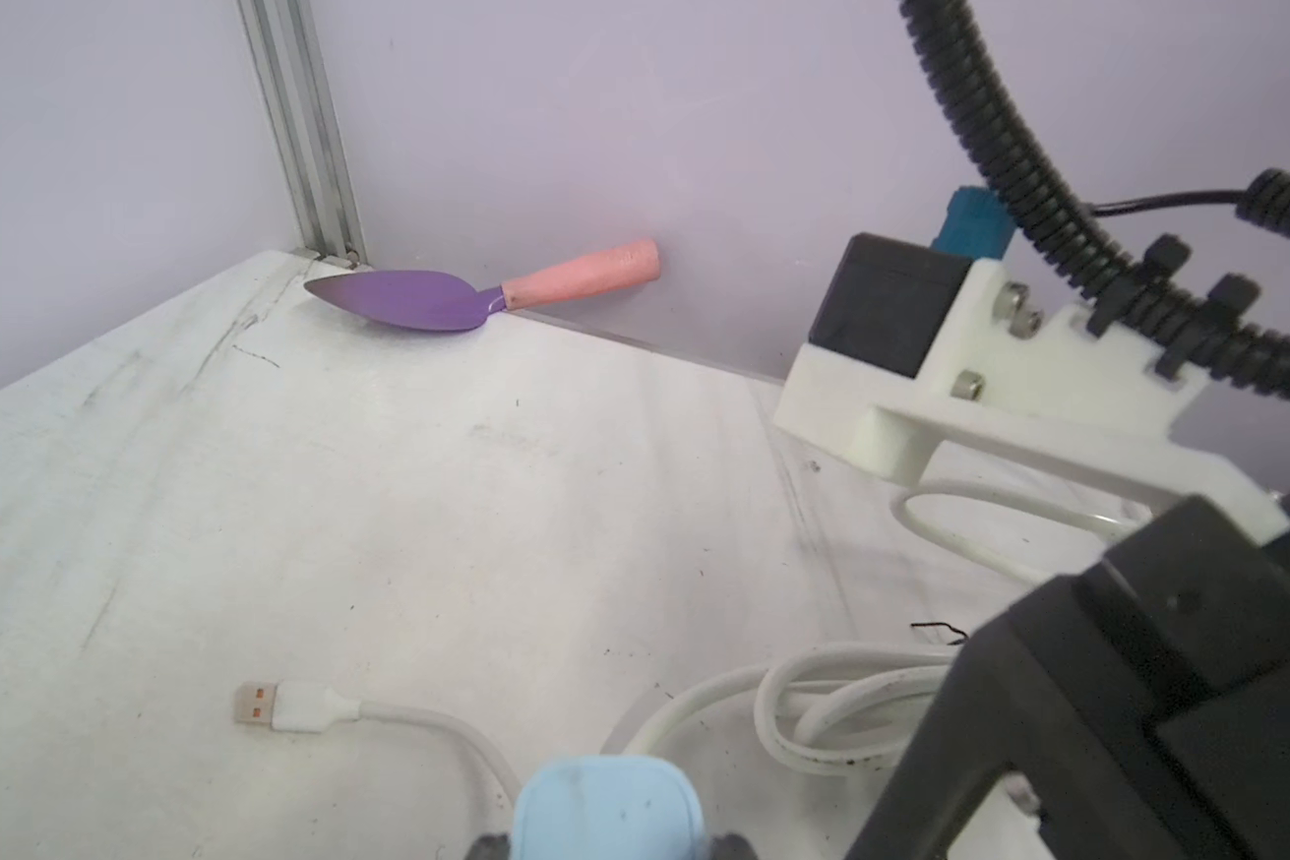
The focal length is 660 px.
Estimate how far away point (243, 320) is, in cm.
41.1
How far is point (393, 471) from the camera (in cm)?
32.0
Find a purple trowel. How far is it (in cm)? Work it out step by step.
Position in the image: (399, 298)
Edge pixels: (341, 308), (659, 273)
Size in pixels = sqrt((659 - 341)**2 + (308 - 273)**2) = 320 px
Actual size ~ 20.2 cm
Distance from the camera = focal length * actual size / size in pixels = 660 * 20.2 / 320 = 41.7 cm
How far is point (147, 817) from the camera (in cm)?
20.2
